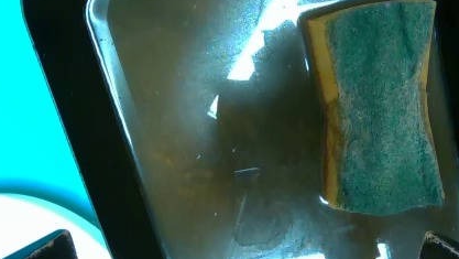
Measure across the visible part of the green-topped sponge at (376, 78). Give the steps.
Real span ≈ 9.3 cm
Edges: (368, 4), (392, 213)
Span in the image = √((392 - 368)² + (213 - 4)²) = 210 px
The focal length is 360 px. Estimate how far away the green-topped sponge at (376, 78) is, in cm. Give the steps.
Distance from the camera = focal length · real span / span in the image = 360 · 9.3 / 210 = 15.9 cm
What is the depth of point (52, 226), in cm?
21.3
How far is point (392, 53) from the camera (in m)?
0.151
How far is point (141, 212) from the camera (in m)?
0.203
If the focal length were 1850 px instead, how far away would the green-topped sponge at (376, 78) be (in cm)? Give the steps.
Distance from the camera = focal length · real span / span in the image = 1850 · 9.3 / 210 = 81.9 cm
